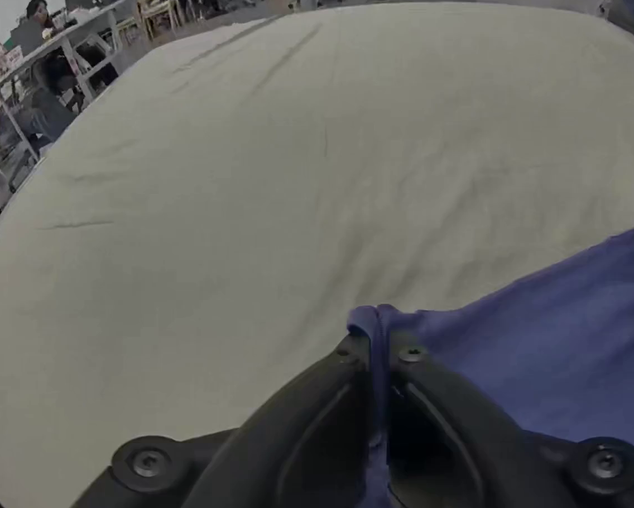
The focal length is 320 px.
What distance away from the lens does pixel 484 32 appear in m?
0.609

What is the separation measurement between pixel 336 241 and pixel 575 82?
0.583 metres

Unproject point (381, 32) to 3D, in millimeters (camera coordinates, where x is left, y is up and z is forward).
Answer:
(-152, 576, 679)

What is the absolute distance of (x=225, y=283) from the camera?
331mm

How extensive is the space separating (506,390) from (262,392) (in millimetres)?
190

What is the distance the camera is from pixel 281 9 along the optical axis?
3006 mm

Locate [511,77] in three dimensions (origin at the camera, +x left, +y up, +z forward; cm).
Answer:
(-36.4, 32.7, 45.7)

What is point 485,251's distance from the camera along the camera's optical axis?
0.284m

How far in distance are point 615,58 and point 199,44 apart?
1.304 m

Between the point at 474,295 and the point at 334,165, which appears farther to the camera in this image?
the point at 334,165

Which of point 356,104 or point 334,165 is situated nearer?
point 334,165

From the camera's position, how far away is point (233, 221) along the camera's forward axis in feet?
1.245

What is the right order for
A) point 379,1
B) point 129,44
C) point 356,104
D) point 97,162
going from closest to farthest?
1. point 356,104
2. point 97,162
3. point 379,1
4. point 129,44

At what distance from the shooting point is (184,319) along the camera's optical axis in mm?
316

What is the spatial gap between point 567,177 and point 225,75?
0.732 m

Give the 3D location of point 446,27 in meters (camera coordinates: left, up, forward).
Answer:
(-0.334, 0.605, 0.654)

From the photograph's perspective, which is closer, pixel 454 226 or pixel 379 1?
pixel 454 226

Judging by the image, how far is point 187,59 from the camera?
818mm

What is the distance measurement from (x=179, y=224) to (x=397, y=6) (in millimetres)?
1024

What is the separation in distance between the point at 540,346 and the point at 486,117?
0.375m

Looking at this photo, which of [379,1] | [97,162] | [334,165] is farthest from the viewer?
[379,1]

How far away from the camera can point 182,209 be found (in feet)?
1.348

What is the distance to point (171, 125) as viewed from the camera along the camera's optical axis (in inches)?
22.25
